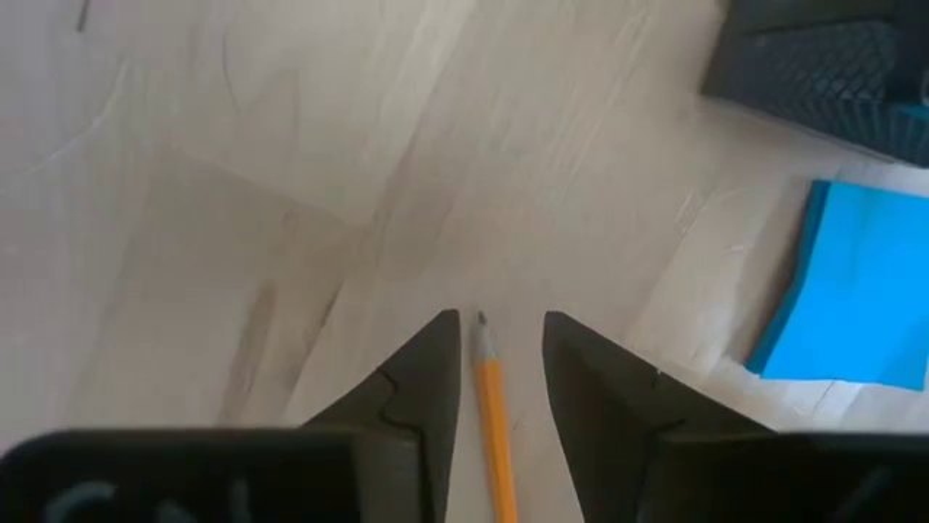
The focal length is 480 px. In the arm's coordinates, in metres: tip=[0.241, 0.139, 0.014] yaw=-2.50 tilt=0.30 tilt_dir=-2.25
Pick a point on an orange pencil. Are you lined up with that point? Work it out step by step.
Orange pencil: at (488, 372)
Spot straight below the gripper: (471, 300)
Gap right in the image ≈ 0.006 m
Gap up in the image ≈ -0.024 m
Image right, in the arm's axes = (cos(yaw), sin(yaw)) = (cos(-2.50), sin(-2.50)) = (-0.801, -0.598)
Image up, in the arm's axes = (-sin(yaw), cos(yaw)) = (0.598, -0.801)
Move = gap right × image right + gap up × image up = 0.006 × (-0.801, -0.598) + (-0.024) × (0.598, -0.801) = (-0.019, 0.016) m
New position = tip + move = (0.241, 0.139) + (-0.019, 0.016) = (0.222, 0.155) m
Length of the move = √((-0.019)² + 0.016²) = 0.025 m
Lined up (within 0.02 m)? 0.025 ≥ 0.02, so no
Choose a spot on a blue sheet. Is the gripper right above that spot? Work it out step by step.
Blue sheet: at (846, 333)
Spot straight below the gripper: (471, 300)
Gap right in the image ≈ 0.148 m
Gap up in the image ≈ -0.027 m
Image right, in the arm's axes = (cos(yaw), sin(yaw)) = (cos(-2.50), sin(-2.50)) = (-0.801, -0.598)
Image up, in the arm's axes = (-sin(yaw), cos(yaw)) = (0.598, -0.801)
Move = gap right × image right + gap up × image up = 0.148 × (-0.801, -0.598) + (-0.027) × (0.598, -0.801) = (-0.135, -0.067) m
New position = tip + move = (0.241, 0.139) + (-0.135, -0.067) = (0.106, 0.072) m
Length of the move = √((-0.135)² + (-0.067)²) = 0.151 m
Lined up (within 0.02 m)? 0.151 ≥ 0.02, so no
